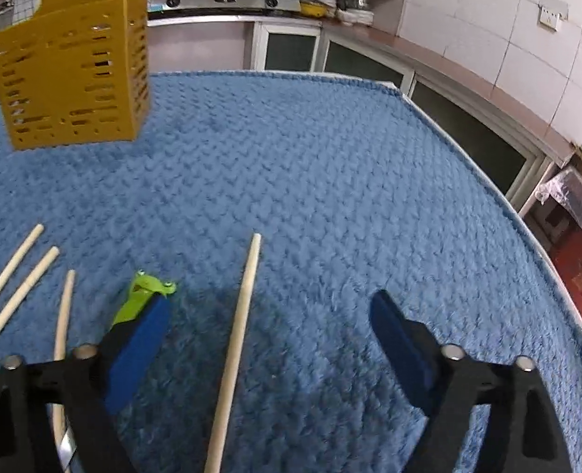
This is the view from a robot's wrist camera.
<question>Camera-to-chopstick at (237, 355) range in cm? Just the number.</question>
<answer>12.3</answer>
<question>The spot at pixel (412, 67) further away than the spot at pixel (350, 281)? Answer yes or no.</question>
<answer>yes</answer>
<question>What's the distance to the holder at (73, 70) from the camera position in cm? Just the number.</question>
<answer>15.4</answer>
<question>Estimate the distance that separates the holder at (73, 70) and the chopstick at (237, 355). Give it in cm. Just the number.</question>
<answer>24.3</answer>
